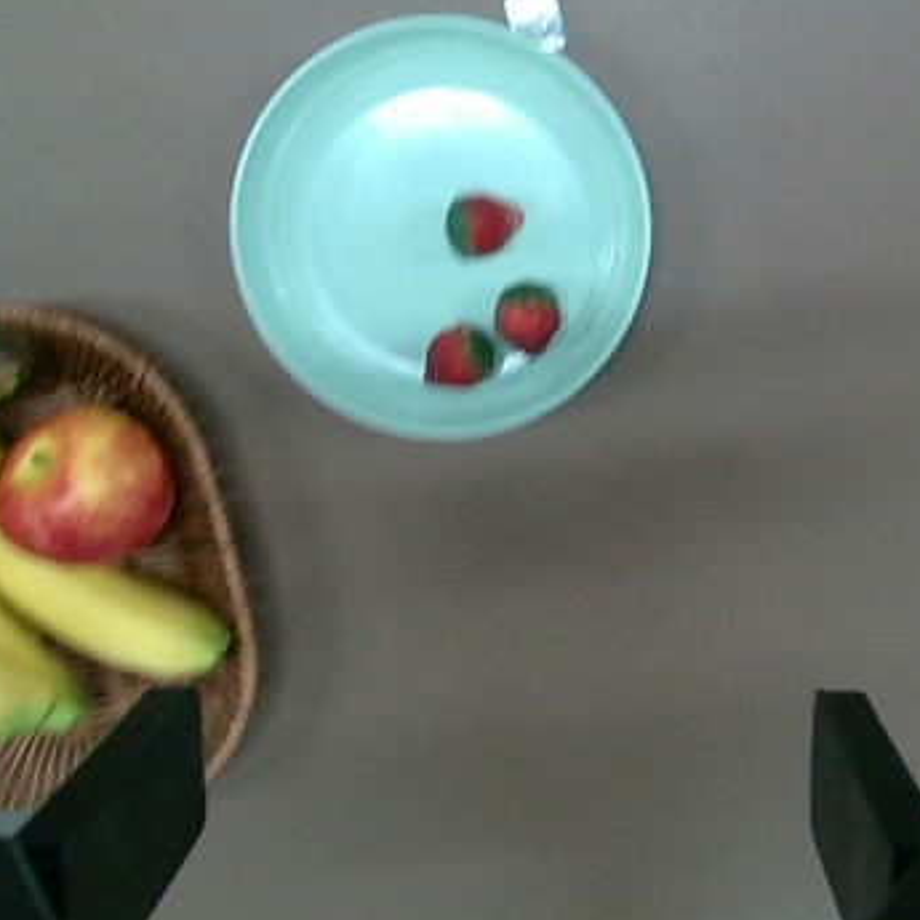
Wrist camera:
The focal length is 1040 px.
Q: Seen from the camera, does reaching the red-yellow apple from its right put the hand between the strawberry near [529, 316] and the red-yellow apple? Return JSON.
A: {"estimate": "yes"}
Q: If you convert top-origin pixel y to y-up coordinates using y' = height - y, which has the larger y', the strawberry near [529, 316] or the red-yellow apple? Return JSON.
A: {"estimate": "the strawberry"}
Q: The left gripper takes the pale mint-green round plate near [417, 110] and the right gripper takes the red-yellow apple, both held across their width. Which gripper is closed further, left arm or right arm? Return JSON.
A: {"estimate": "right arm"}
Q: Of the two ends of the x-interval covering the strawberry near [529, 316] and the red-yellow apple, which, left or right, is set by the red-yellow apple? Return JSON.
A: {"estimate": "left"}
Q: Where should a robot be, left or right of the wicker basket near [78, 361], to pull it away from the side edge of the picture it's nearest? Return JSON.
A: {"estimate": "right"}
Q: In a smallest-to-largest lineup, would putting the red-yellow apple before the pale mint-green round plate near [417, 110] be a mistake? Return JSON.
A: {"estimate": "no"}
